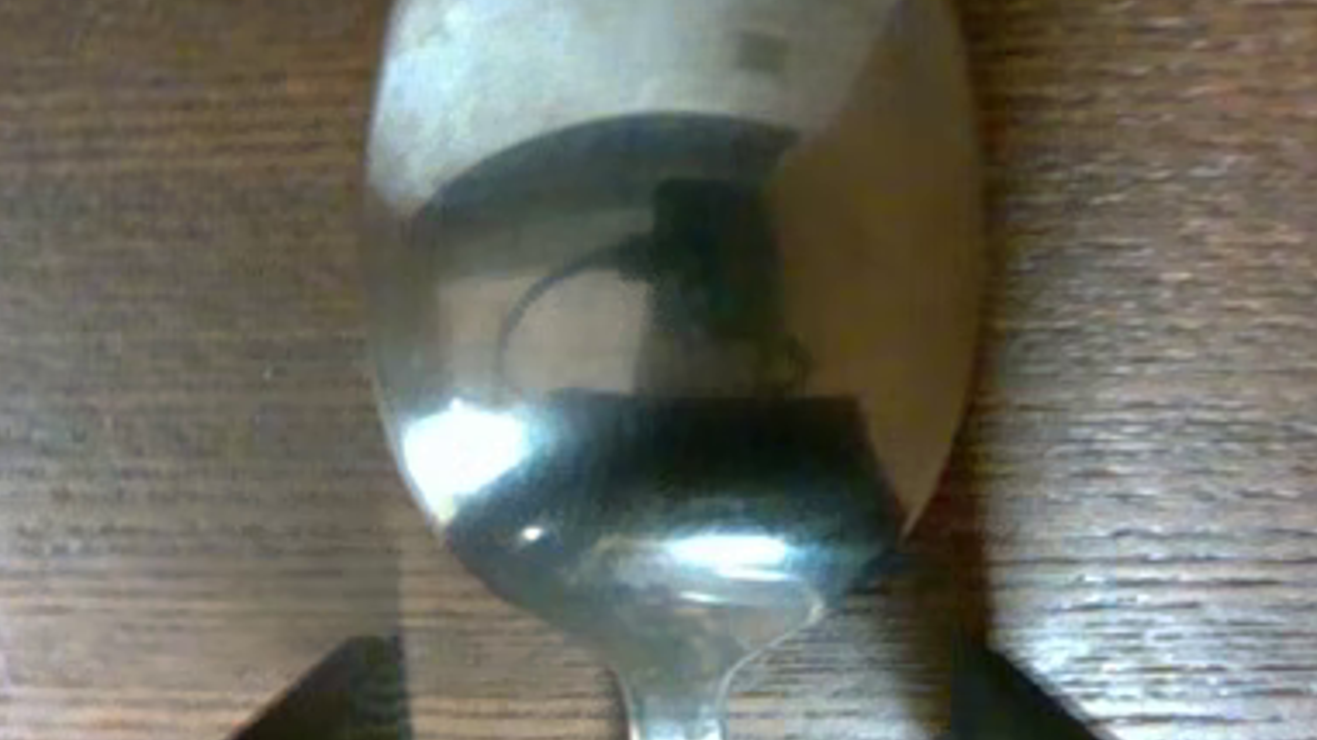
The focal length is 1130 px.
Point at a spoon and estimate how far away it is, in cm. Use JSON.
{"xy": [679, 164], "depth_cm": 6.8}
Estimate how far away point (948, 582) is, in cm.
9.2
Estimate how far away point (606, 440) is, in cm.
7.0
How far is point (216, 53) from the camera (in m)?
0.086
